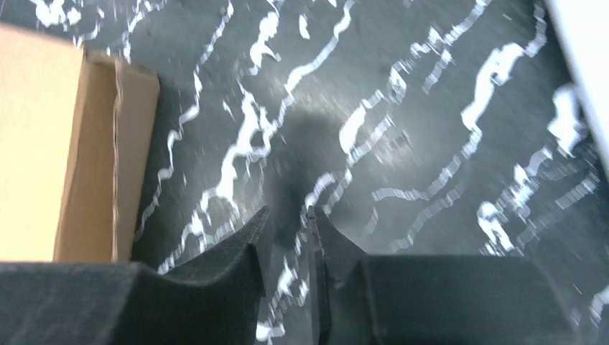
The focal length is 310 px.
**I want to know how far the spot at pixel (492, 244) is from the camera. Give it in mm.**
~193 millimeters.

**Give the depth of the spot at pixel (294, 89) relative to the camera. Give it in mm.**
~179 millimeters.

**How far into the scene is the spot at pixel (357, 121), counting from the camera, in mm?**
~182 millimeters.

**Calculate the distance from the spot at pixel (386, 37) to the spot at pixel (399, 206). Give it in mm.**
~99 millimeters.

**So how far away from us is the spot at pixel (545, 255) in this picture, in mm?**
~194 millimeters.

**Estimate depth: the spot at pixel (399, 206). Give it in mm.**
~189 millimeters.

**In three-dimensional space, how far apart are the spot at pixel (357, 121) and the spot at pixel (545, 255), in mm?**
~146 millimeters.

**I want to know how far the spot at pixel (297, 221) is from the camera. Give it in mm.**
~191 millimeters.

